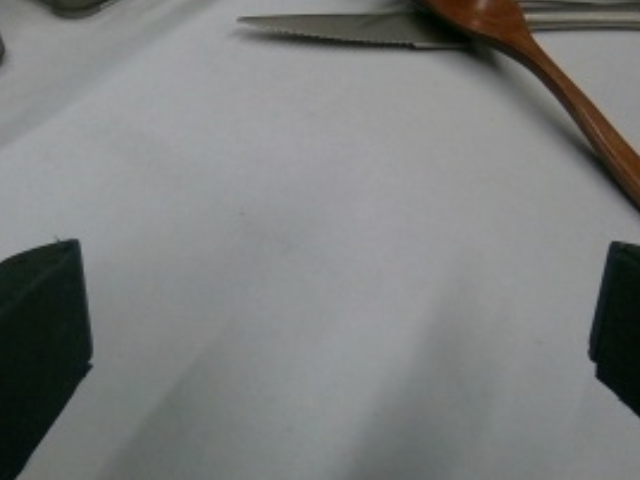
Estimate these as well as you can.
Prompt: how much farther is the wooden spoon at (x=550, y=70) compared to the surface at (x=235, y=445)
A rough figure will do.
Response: 8 cm

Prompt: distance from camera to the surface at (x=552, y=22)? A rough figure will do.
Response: 24 cm

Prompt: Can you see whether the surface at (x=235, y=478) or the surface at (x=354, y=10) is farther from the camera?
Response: The surface at (x=354, y=10)

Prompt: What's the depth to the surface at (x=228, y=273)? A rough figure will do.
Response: 14 cm

